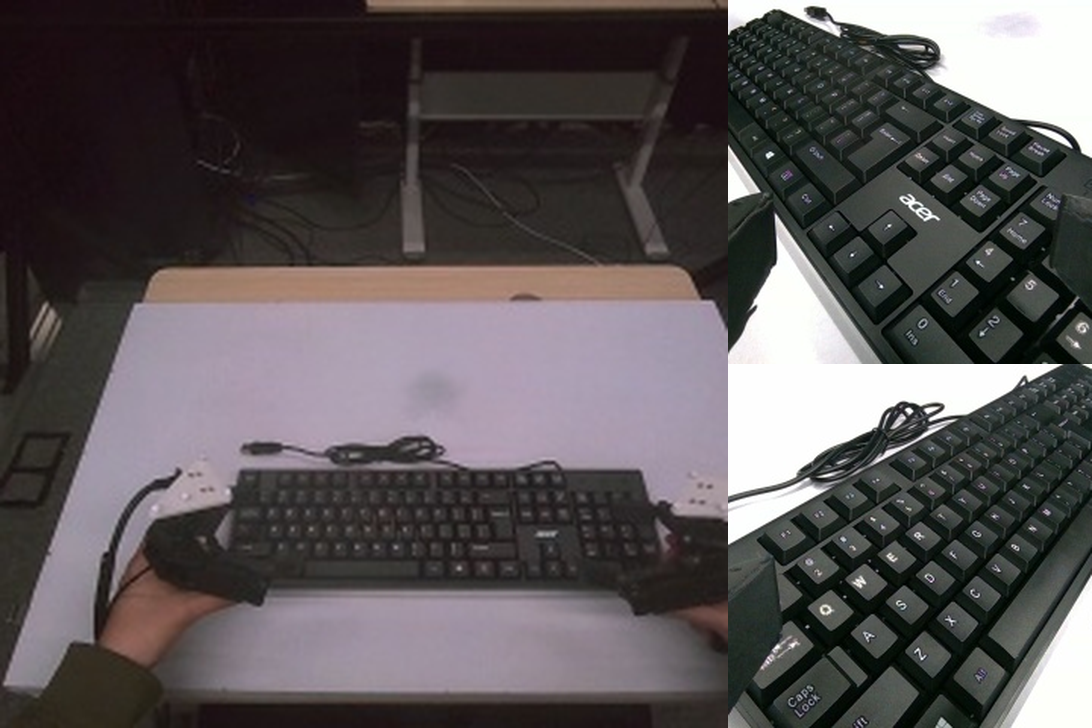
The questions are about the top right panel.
Question: what is distance of the keyboard at [877, 143] to the camera
A: 11.5 in
B: 7.1 in
Answer: B: 7.1 in

Question: Is point [922, 14] less than 20 in from the camera?
A: No
B: Yes
Answer: B: Yes

Question: What depth would a depth sensor at the camera report for point [849, 117]?
A: 4.4 in
B: 8.0 in
Answer: B: 8.0 in

Question: So how far is point [922, 14] from point [849, 117]?
A: 4.6 in
B: 7.4 in
C: 18.9 in
D: 11.8 in
Answer: B: 7.4 in

Question: What depth would a depth sensor at the camera report for point [780, 313]?
A: 3.1 in
B: 5.7 in
C: 10.2 in
D: 18.3 in
Answer: B: 5.7 in

Question: What's the distance to point [986, 64] from the camera position?
A: 10.1 in
B: 45.8 in
C: 97.6 in
D: 21.5 in
Answer: A: 10.1 in

Question: Does point [798, 323] fall at a range of less than 3 in from the camera?
A: Yes
B: No
Answer: B: No

Question: For my depth test, please say which of point [868, 343] and point [1088, 294] is the farther object.
A: point [868, 343]
B: point [1088, 294]
Answer: A: point [868, 343]

